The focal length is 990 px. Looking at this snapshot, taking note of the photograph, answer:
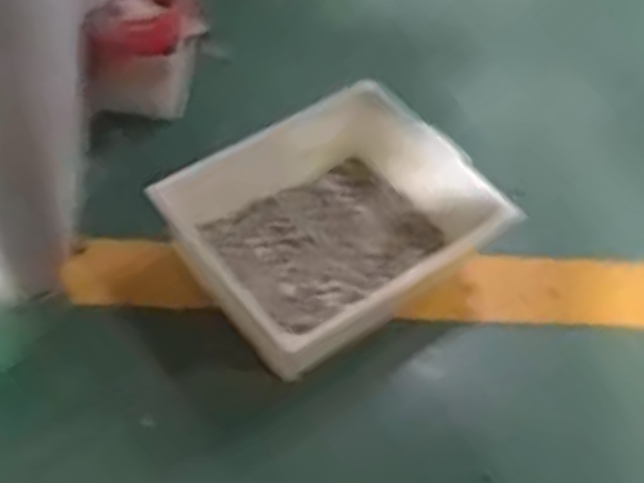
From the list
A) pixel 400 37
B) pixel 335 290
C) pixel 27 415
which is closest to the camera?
pixel 27 415

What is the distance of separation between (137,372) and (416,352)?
1.094 feet

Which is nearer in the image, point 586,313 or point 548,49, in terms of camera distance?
point 586,313

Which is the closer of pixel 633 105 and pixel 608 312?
pixel 608 312

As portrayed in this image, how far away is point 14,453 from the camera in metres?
1.072

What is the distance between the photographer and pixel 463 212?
1318 mm

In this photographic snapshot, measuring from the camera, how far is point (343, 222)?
4.325 feet

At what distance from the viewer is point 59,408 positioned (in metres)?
1.109

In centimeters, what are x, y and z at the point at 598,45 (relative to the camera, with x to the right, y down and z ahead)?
(40.9, -29.3, 152.8)

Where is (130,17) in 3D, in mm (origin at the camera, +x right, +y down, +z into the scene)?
(-252, -294, 1278)

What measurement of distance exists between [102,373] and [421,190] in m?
0.484

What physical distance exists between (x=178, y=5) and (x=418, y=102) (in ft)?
1.402

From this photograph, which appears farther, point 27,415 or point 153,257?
point 153,257

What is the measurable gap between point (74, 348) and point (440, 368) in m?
0.434

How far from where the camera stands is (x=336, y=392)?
3.786 ft

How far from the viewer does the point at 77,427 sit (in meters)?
1.101

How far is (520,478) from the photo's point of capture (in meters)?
1.144

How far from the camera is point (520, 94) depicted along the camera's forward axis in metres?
1.557

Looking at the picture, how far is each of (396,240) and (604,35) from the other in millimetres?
489

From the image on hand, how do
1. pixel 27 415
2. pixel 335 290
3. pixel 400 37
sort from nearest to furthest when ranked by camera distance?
pixel 27 415, pixel 335 290, pixel 400 37

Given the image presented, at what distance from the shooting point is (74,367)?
1140mm

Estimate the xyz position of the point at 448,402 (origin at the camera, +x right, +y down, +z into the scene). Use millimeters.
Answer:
(143, 185, 1158)

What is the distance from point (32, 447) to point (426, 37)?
848 mm
